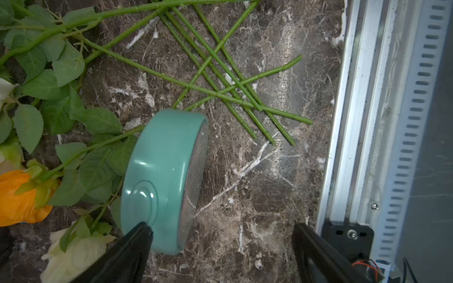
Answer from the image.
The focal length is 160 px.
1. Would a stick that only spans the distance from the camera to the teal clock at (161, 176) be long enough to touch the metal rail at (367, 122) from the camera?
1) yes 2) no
2
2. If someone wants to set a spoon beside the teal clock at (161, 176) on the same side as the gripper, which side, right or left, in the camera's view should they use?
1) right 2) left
1
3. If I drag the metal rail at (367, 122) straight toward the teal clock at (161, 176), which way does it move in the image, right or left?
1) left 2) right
1
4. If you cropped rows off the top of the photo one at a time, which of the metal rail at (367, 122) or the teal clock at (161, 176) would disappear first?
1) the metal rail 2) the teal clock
1
